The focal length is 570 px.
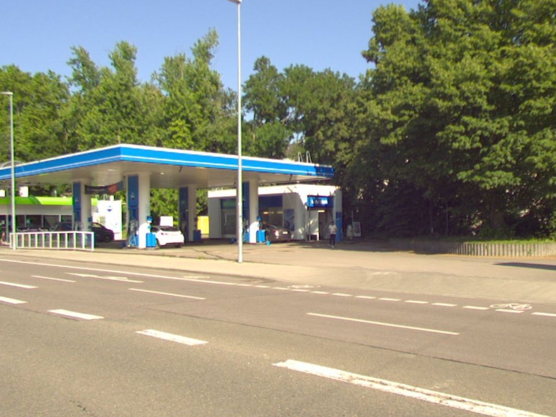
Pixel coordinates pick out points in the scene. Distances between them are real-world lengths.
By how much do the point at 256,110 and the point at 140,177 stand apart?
2997 centimetres

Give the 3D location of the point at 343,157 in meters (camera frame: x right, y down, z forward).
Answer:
(6.10, -4.57, 52.54)

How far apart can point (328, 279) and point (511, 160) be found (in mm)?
12037

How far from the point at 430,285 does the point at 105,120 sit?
55552mm

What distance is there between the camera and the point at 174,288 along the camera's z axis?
49.4 feet

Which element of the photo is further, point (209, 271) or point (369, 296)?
point (209, 271)

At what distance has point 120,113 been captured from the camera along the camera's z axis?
64836 mm

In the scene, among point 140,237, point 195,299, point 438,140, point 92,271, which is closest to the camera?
point 195,299

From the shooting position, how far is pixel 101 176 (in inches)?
1473

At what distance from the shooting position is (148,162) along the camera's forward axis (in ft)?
101

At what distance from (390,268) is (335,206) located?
1132 inches

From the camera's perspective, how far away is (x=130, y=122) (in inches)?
2553

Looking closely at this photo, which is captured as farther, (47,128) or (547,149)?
(47,128)

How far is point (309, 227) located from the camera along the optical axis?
4496cm

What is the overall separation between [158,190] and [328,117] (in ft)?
54.2

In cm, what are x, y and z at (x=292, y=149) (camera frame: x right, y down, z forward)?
(152, -574, 5693)

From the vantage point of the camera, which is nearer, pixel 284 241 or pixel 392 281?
pixel 392 281

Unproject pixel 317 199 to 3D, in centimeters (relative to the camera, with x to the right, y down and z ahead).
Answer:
(335, -70, 4749)

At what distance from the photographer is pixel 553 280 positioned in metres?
14.8

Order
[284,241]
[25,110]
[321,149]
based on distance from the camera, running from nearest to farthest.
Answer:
1. [284,241]
2. [321,149]
3. [25,110]

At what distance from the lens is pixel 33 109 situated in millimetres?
81941

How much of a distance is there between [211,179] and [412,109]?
18.4 meters

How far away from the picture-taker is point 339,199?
4904cm
